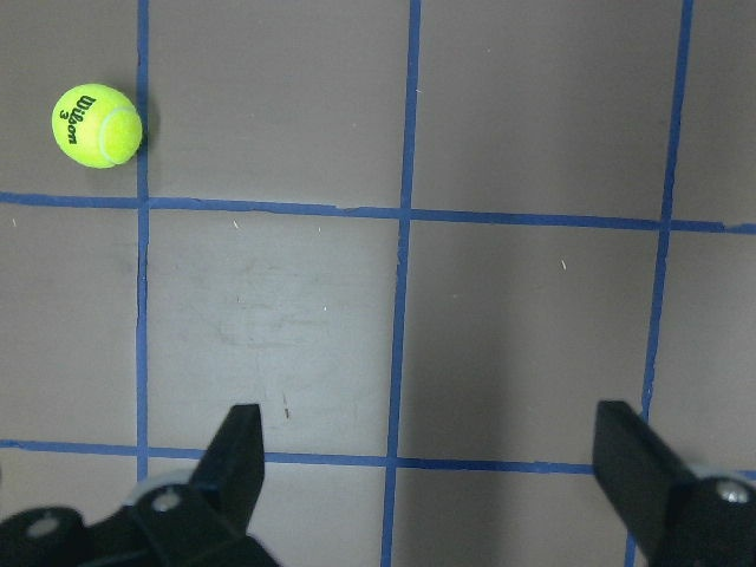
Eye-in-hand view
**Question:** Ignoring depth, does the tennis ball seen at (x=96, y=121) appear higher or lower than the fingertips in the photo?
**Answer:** Higher

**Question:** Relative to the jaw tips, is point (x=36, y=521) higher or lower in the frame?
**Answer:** Lower

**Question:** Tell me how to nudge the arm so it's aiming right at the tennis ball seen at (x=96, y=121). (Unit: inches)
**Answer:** Left by 9.9 in and up by 4.2 in

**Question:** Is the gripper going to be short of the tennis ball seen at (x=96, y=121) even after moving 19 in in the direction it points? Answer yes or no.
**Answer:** No

